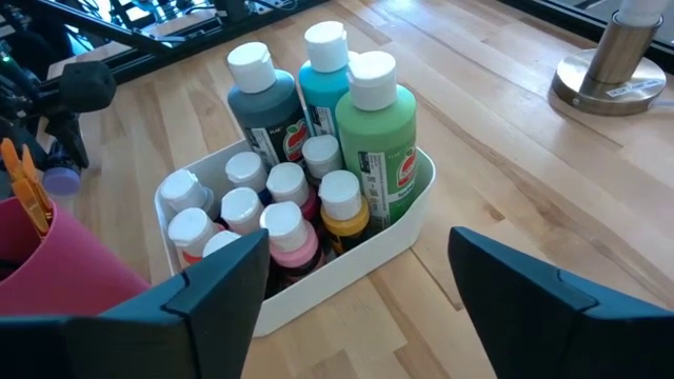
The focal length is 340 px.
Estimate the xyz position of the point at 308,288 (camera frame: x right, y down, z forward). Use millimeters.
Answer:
(-20, 74, 248)

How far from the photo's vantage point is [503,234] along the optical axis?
0.292 m

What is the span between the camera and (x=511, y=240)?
0.287 m

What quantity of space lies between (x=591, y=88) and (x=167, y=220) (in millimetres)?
430

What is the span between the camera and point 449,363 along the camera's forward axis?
23.9 centimetres

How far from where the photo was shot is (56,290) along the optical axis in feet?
0.690

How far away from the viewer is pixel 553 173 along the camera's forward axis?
321mm

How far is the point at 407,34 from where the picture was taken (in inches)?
20.35

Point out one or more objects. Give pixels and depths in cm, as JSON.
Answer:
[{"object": "tray", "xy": [395, 227], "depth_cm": 25.1}, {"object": "cup", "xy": [63, 275], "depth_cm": 21.2}]

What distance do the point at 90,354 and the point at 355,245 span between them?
22.3 cm

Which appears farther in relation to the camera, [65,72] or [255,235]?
[65,72]

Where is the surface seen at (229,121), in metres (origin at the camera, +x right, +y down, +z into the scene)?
(-0.141, -0.086, 0.456)

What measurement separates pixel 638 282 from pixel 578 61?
26.0cm

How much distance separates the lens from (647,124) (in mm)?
338

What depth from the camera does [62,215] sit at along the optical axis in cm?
21.9

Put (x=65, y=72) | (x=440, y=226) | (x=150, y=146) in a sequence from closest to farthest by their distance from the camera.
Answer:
(x=440, y=226)
(x=65, y=72)
(x=150, y=146)

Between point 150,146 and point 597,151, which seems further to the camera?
point 150,146

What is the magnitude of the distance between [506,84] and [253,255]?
16.43 inches
